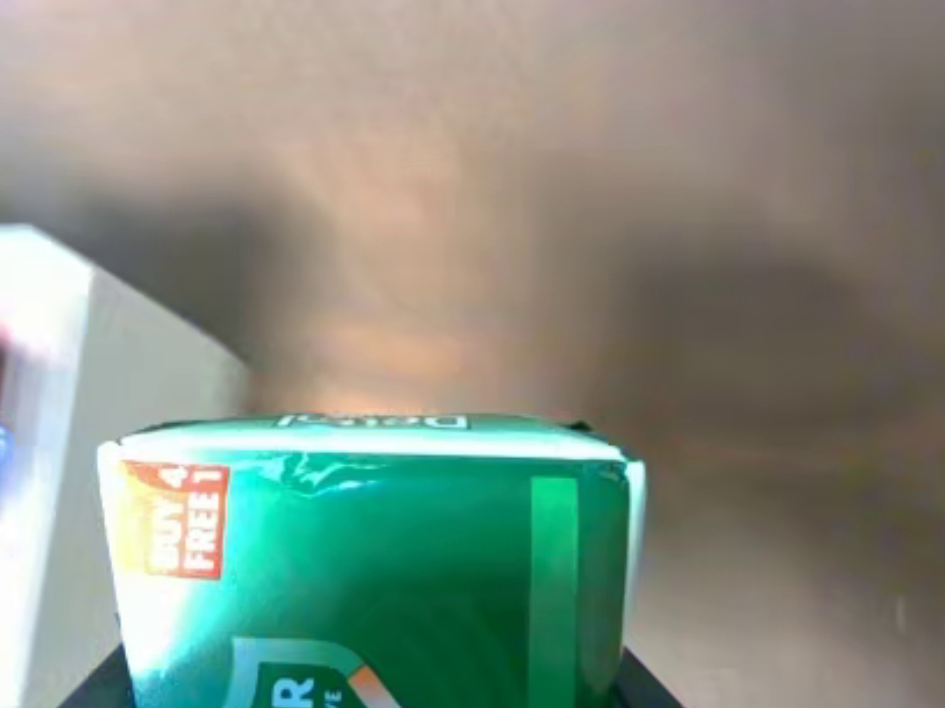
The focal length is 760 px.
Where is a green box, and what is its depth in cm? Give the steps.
Position in the image: (372, 558)
Edge pixels: (124, 625), (621, 625)
Size in pixels = 621 - 124 = 497 px
True size ~ 4.5 cm
Depth = focal length * true size / size in pixels = 760 * 4.5 / 497 = 6.9 cm
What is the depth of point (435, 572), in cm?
6.5
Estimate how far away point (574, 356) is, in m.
0.24
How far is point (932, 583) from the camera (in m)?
0.20
